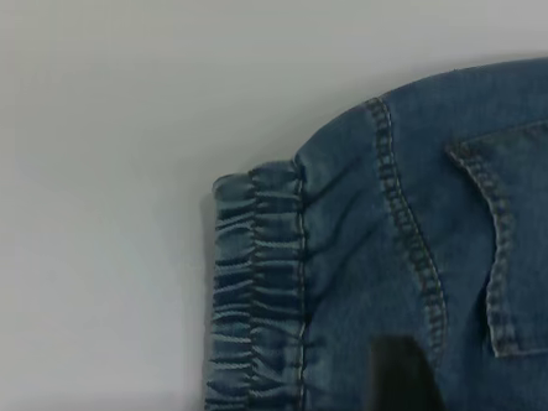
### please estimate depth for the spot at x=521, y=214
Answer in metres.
It's roughly 0.378m from the lens.

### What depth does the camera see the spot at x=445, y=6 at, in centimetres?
I'd say 42.9cm.

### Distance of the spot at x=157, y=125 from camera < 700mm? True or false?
true

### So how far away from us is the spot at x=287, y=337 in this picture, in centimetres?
Roughly 32.9cm from the viewpoint.

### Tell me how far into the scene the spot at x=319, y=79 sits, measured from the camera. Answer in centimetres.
Maybe 39.8cm.

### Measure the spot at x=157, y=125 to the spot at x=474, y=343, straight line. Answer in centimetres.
About 18.3cm apart.

